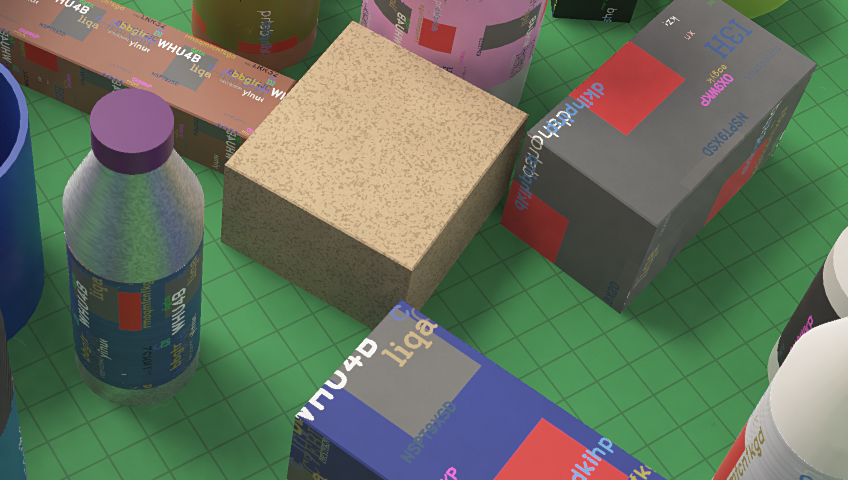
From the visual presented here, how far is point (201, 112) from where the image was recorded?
0.757 metres

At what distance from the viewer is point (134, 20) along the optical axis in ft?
2.572

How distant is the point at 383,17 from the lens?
76.3 cm

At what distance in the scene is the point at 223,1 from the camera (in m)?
0.784

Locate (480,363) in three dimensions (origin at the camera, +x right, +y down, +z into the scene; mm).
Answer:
(23, 50, 662)

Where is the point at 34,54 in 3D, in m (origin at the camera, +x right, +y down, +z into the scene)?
(-0.186, -0.088, 0.773)

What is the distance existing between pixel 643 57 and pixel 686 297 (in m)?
0.116

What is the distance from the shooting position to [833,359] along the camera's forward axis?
58.4 centimetres

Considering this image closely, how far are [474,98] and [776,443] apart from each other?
8.89 inches

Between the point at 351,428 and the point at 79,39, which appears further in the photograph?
the point at 79,39

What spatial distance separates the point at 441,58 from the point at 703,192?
13.7 centimetres

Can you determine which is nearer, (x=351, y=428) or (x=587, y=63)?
(x=351, y=428)

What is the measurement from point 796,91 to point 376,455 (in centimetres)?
28.9

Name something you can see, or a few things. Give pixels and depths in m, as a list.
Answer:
- bottle (134, 254): 0.611 m

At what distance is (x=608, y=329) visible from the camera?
2.496 feet

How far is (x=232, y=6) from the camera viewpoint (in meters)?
0.784

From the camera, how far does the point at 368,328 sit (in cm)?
74.4
